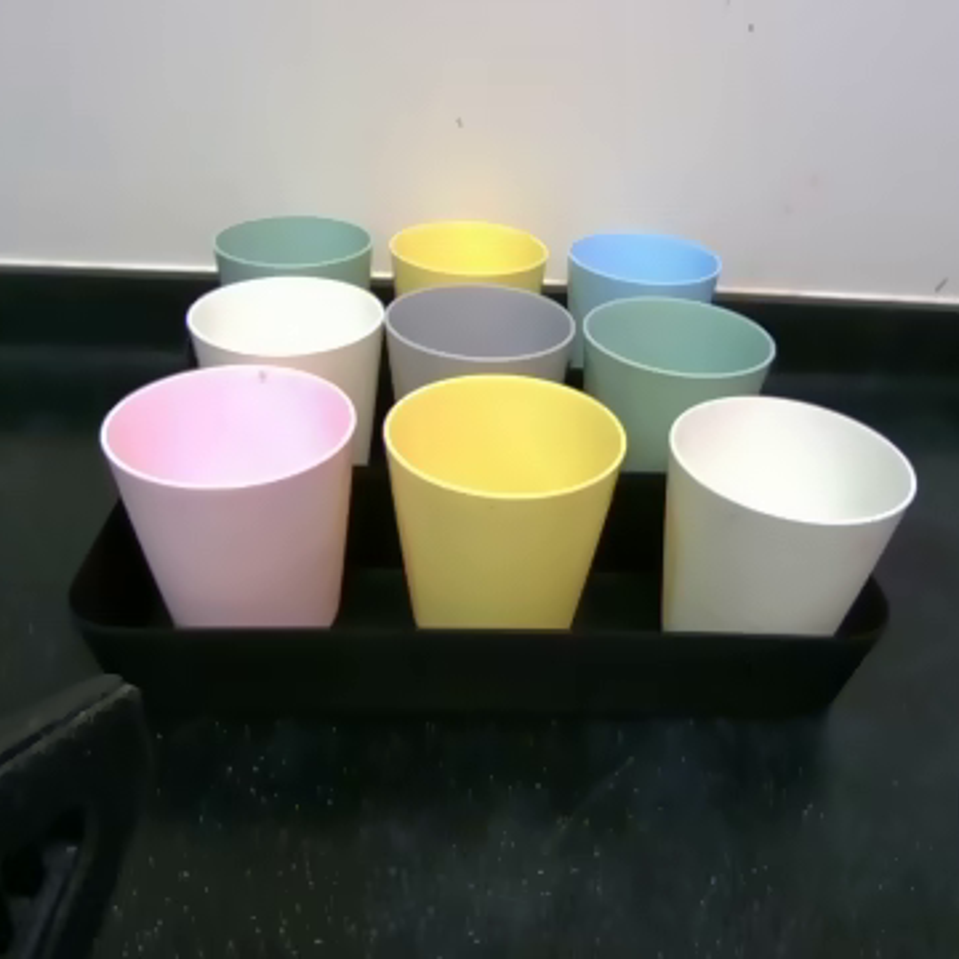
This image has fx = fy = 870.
The pale pink cup at column 233, row 494 is located 16.2 cm from the end effector's fingertips.
The gap from the gripper tips to the grey cup at column 475, row 336 is around 29.0 cm.
The gap from the gripper tips to the sage-green cup at column 677, row 347 is around 29.3 cm.
Looking down the gripper's axis, the fingertips are behind the shallow black rectangular tray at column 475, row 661 by 14.4 cm.
Relative to the end effector, the shallow black rectangular tray falls on the left.
